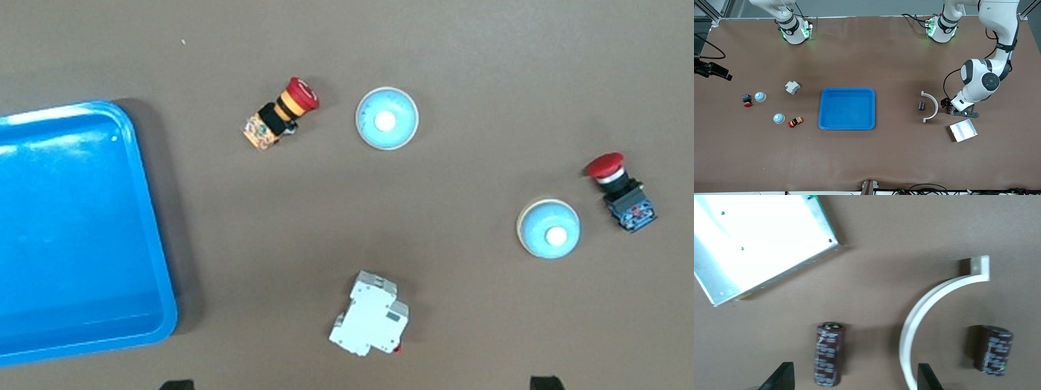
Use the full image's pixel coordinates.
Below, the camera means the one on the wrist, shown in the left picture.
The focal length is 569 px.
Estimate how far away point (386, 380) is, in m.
0.64
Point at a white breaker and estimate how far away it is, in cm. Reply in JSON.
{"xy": [371, 317], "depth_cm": 59.2}
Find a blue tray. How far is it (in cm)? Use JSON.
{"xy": [150, 254], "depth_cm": 58.8}
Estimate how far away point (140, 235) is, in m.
0.62
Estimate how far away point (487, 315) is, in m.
0.62
